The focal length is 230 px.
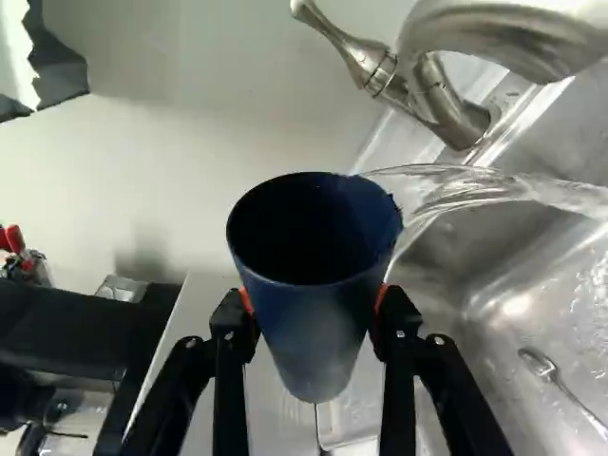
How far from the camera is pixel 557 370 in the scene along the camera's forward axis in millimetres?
309

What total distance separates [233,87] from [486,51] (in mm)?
343

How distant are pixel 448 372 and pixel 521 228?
365 millimetres

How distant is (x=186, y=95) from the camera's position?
347 millimetres

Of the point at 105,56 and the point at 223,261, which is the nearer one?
the point at 105,56

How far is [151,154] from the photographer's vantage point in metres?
0.402

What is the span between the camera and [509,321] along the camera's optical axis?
1.238 ft

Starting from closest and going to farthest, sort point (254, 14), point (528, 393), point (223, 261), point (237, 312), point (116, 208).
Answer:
point (237, 312), point (254, 14), point (528, 393), point (116, 208), point (223, 261)

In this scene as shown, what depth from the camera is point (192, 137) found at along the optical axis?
1.272 feet

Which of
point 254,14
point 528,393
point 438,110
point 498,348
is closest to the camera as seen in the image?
point 438,110

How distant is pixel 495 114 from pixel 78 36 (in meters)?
0.554

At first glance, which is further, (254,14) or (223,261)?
(223,261)

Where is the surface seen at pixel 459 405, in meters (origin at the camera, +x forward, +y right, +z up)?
(0.090, 0.059, -0.068)

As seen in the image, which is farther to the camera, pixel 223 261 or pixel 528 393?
pixel 223 261

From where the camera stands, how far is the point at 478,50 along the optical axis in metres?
0.109

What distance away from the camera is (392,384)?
0.324 ft

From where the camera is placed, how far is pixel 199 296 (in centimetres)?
47.5

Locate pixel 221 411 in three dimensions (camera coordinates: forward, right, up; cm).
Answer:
(8.9, -3.6, -6.9)

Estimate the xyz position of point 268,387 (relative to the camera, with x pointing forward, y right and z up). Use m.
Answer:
(0.420, -0.082, -0.279)

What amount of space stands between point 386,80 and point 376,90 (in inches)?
0.58

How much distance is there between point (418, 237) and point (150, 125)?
1.553 ft

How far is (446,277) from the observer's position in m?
0.421

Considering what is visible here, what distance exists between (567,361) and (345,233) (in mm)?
412
